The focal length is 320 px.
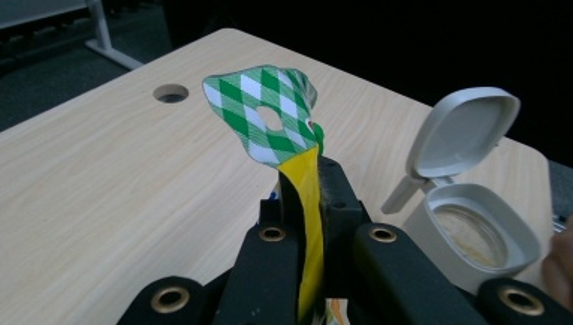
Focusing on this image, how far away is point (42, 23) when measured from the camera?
1.706 m

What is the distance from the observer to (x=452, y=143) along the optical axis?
254 mm

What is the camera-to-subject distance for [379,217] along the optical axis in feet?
1.187

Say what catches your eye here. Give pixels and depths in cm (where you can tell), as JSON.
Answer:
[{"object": "open grey container", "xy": [469, 222], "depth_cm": 27.9}, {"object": "yellow film", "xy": [305, 207]}]

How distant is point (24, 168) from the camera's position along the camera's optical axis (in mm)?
332

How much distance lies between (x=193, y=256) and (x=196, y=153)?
0.445 feet

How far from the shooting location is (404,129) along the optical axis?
488mm

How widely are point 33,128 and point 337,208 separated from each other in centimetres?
43.4

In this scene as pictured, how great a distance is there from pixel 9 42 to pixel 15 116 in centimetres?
64.8

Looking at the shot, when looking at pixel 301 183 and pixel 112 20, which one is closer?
pixel 301 183

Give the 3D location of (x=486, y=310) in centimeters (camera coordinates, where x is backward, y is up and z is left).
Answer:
(-5.6, -2.6, -3.4)

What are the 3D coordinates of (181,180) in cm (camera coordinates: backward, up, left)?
(-35.4, -2.0, 11.6)

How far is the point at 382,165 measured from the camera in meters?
0.424

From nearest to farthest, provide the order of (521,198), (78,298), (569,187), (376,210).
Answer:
(78,298)
(376,210)
(521,198)
(569,187)

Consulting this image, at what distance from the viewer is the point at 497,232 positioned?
26.2cm

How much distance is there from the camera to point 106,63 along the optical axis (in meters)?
1.626

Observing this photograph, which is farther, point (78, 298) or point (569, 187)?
point (569, 187)

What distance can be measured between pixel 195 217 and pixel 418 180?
0.212 meters
